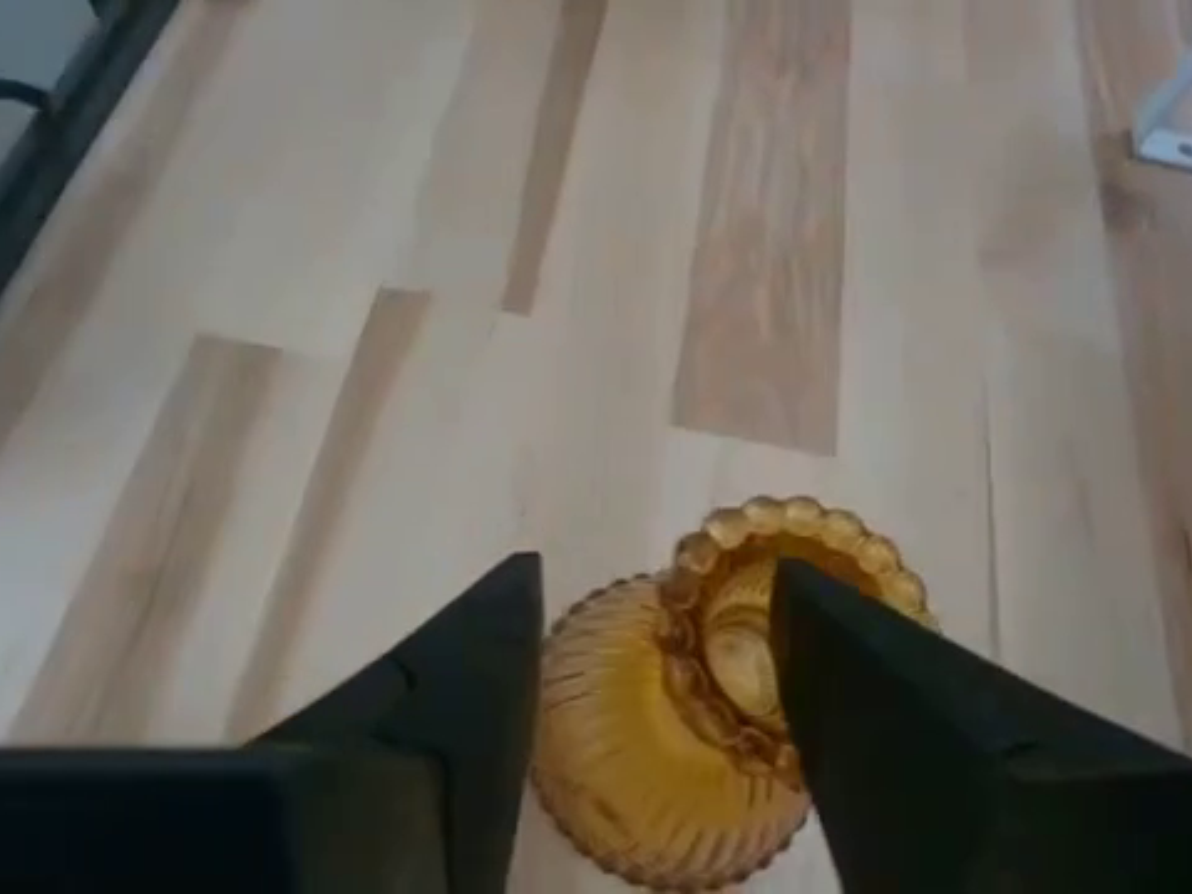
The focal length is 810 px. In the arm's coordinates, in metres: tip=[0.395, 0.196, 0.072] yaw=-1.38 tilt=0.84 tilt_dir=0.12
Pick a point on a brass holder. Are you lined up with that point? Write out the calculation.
Brass holder: at (661, 619)
Spot straight below the gripper: (657, 586)
Offset right in the picture ~ 0.000 m
Offset up in the picture ~ -0.005 m
Picture right, in the arm's axes = (cos(yaw), sin(yaw)) = (cos(-1.38), sin(-1.38)) = (0.190, -0.982)
Picture up, in the arm's axes = (-sin(yaw), cos(yaw)) = (0.982, 0.190)
Move = offset right * picture right + offset up * picture up = 0.000 * (0.190, -0.982) + (-0.005) * (0.982, 0.190) = (-0.005, -0.001) m
New position = tip + move = (0.395, 0.196) + (-0.005, -0.001) = (0.390, 0.195) m
Distance to move = sqrt((-0.005)**2 + (-0.001)**2) = 0.005 m
Lined up (within 0.02 m)? 0.005 < 0.02, so yes
